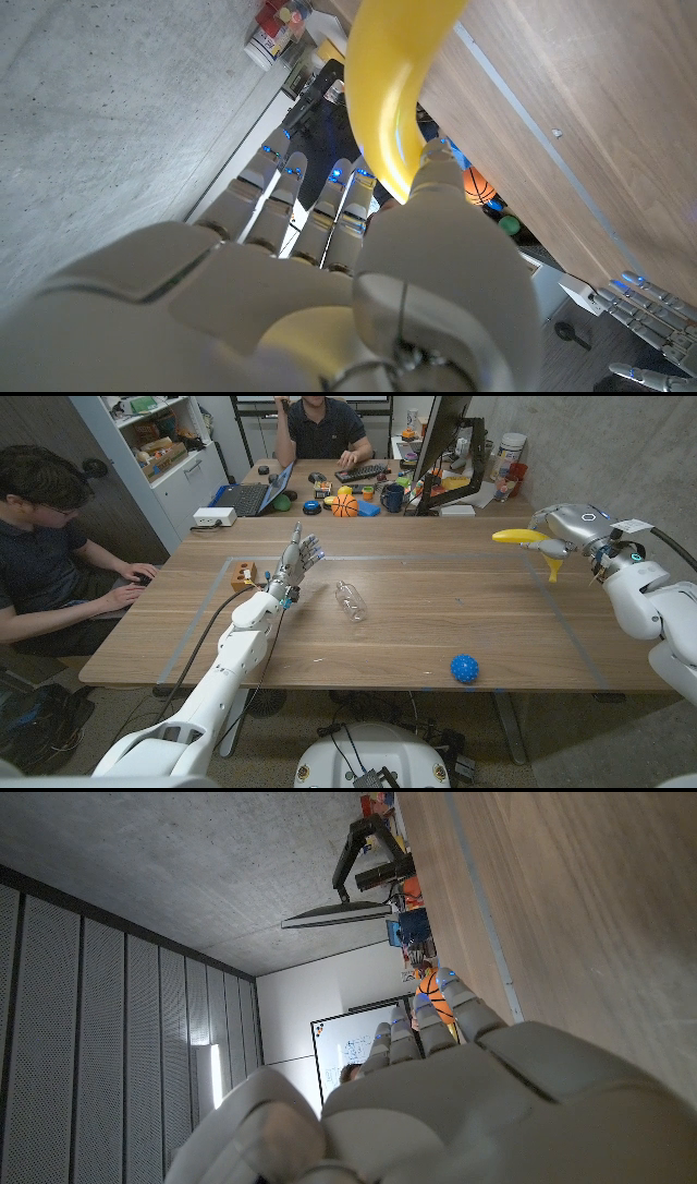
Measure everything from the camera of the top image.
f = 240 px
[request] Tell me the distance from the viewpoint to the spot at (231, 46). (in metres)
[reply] 0.829 m.
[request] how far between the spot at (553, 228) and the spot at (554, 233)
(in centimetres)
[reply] 3.7 cm.
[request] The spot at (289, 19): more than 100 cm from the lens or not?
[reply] Nope.
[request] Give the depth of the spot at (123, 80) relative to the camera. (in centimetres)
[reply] 51.0 cm.
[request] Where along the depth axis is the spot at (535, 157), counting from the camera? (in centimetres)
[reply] 47.1 cm.
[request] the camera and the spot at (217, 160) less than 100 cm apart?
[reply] Nope.
